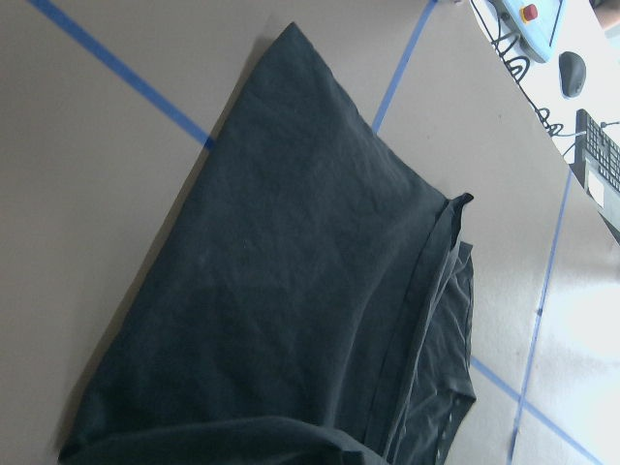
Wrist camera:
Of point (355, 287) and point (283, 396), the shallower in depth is point (283, 396).
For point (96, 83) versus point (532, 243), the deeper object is point (532, 243).
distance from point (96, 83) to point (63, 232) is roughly four inches
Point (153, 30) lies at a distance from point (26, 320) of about eight inches.
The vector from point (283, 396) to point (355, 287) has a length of five inches.
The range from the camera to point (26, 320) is ten inches.
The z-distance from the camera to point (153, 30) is thirteen inches.
